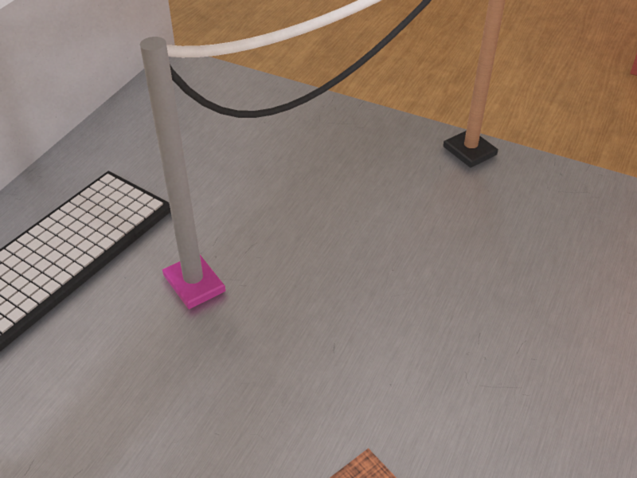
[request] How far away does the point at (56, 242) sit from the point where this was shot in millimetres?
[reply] 1036
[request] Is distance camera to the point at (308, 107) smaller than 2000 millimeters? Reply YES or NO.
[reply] YES.
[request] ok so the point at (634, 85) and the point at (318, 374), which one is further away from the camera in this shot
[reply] point at (634, 85)
